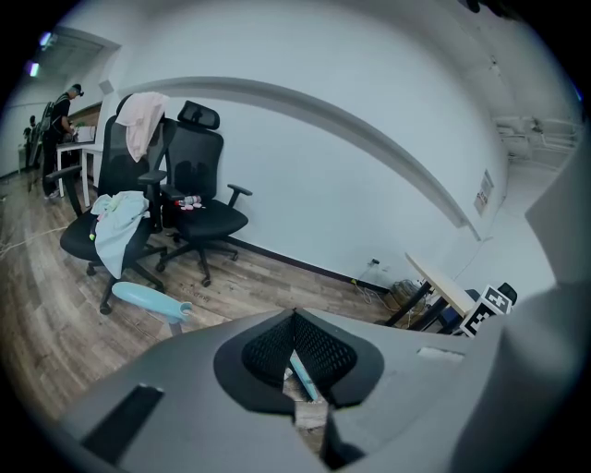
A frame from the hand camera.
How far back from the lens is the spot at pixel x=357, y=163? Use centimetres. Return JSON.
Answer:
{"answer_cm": 107.5}
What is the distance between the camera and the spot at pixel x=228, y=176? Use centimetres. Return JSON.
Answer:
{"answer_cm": 116.2}
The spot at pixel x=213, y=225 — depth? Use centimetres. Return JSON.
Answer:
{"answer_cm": 83.2}
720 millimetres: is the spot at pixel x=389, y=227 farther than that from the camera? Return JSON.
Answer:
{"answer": true}
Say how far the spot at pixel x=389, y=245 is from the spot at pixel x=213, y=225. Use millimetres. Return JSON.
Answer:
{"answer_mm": 1728}
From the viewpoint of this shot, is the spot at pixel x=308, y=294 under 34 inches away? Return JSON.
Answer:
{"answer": false}
